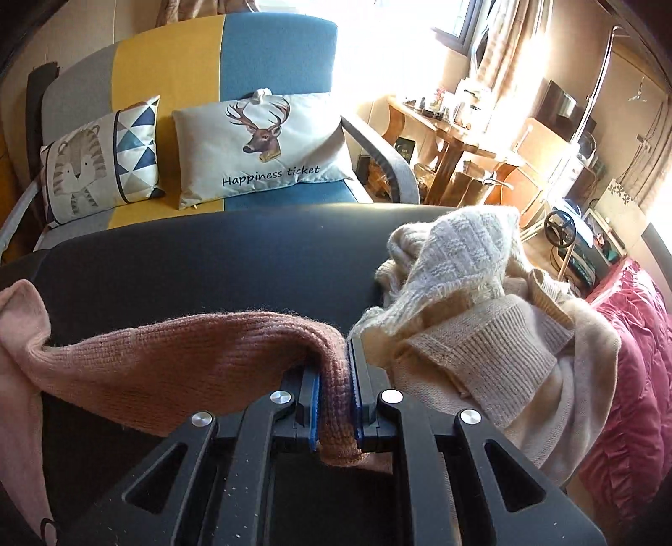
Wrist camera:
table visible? Yep.
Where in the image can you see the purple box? Not in this picture.
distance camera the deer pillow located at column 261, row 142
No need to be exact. 60 centimeters.
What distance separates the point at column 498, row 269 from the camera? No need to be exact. 20 centimeters.
